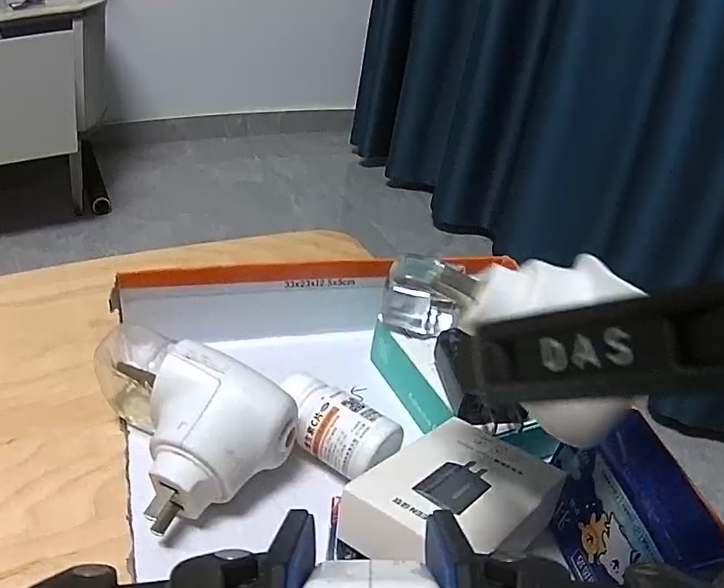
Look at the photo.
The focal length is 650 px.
[request] If I'm looking through this camera, how far away is the spot at pixel (230, 150)? Reply in plain English.
[reply] About 157.2cm.
[request] whats closer to the camera the spot at pixel (667, 46) or the spot at pixel (462, 139)
Reply in plain English.
[reply] The spot at pixel (667, 46) sits closer.
[request] Which of the spot at pixel (371, 493) and the spot at pixel (657, 124) is at the greater distance from the camera? Reply in plain English.
[reply] It would be the spot at pixel (657, 124).
[request] How far does the spot at pixel (657, 124) sit from the spot at pixel (311, 429)? Reply in plain English.
[reply] I get 82.2cm.
[request] Compared with the spot at pixel (711, 247), is the spot at pixel (311, 429) closer to the camera?
[reply] yes
[request] Could you tell me how far apart the spot at pixel (371, 493) and the spot at pixel (462, 139) really are? Reply in plain English.
[reply] About 110.8cm.
[request] Find the real distance, not the image one, between the spot at pixel (711, 247) and the spot at pixel (667, 46). Reply in plain English.
[reply] Looks like 31.2cm.
